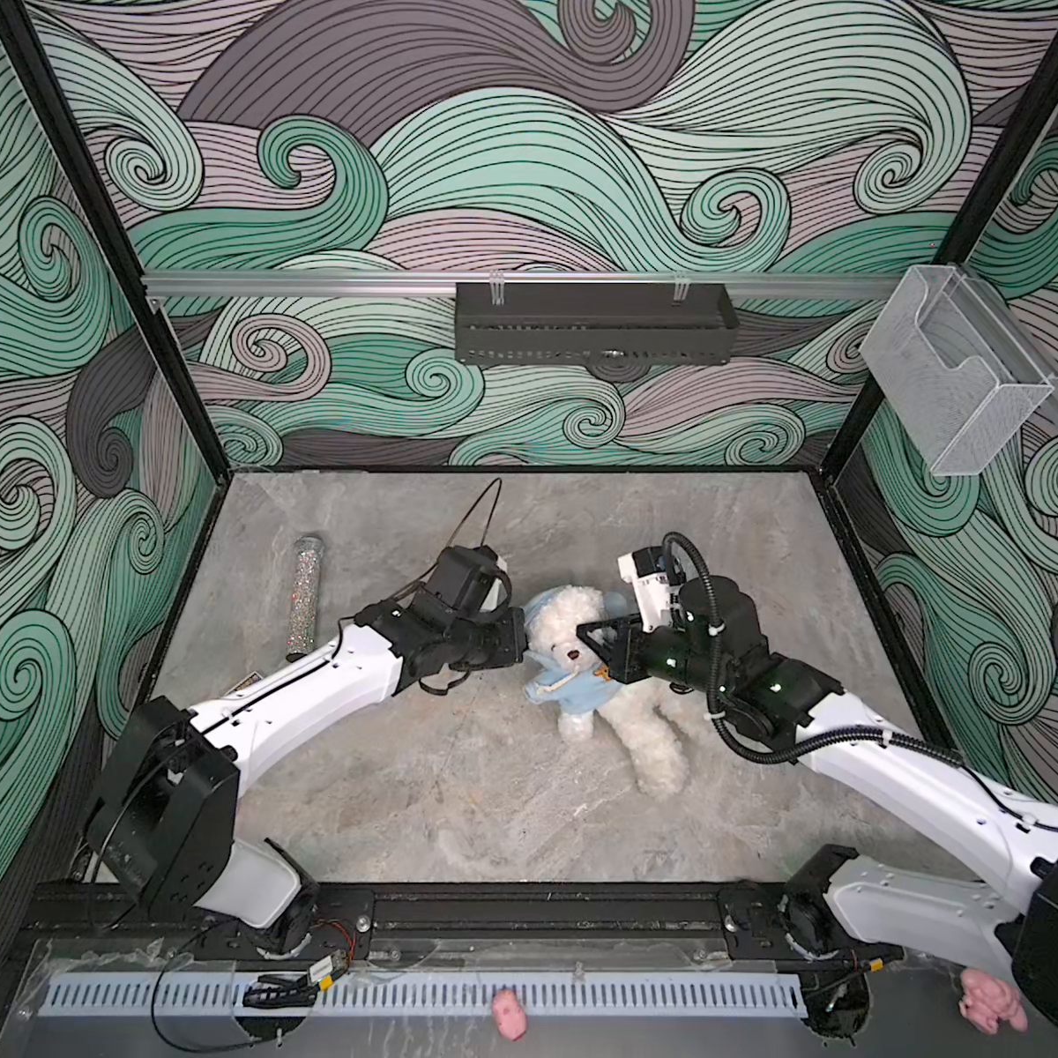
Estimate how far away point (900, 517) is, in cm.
107.2
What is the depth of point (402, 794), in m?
0.849
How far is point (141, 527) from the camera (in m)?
1.015
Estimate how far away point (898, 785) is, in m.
0.488
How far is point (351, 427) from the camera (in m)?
1.248
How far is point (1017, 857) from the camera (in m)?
0.422
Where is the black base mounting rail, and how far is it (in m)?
(458, 920), 0.761 m
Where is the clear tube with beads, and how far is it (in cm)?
(307, 550), 105.5 cm
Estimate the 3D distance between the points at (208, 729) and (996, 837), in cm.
54.7
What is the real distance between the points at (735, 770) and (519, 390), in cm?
69.1
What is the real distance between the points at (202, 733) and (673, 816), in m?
0.624
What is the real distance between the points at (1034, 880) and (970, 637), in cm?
61.3
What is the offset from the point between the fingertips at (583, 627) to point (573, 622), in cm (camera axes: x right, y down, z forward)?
-1.3, -0.7, -1.3
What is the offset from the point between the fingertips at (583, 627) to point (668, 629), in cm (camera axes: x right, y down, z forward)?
8.1, -1.3, -9.1
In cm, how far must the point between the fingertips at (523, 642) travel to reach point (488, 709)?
14.9
